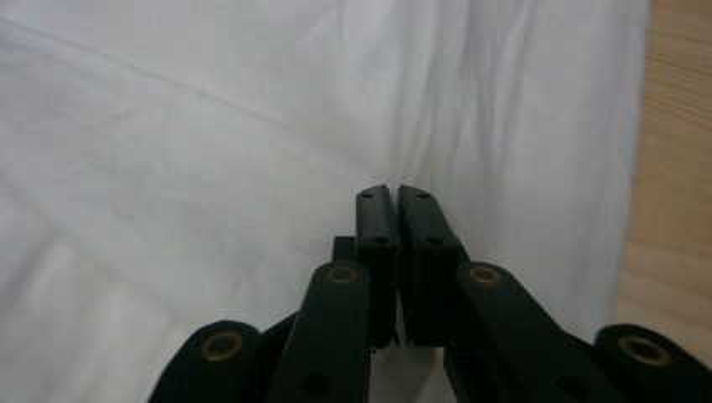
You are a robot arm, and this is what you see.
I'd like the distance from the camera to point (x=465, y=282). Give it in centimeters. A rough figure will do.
approx. 7 cm
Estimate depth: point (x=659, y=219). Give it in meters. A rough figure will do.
approx. 0.13 m
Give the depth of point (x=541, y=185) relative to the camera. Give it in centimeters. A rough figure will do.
approx. 14 cm
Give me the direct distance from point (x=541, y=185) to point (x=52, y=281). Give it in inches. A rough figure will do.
approx. 8 in
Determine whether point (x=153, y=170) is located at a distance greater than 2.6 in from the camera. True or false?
true
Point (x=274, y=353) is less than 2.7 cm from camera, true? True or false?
false
